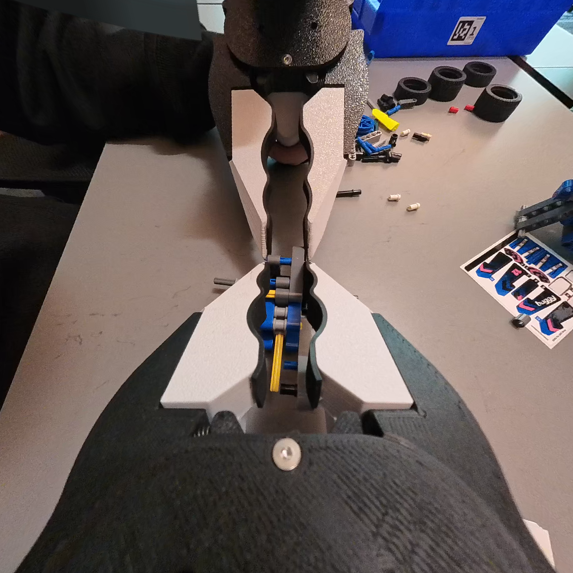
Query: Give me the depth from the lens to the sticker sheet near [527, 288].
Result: 7.5 in
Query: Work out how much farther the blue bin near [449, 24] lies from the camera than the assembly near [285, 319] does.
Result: 8.1 in
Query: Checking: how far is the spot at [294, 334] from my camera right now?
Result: 5.6 in
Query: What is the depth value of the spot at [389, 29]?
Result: 13.6 in
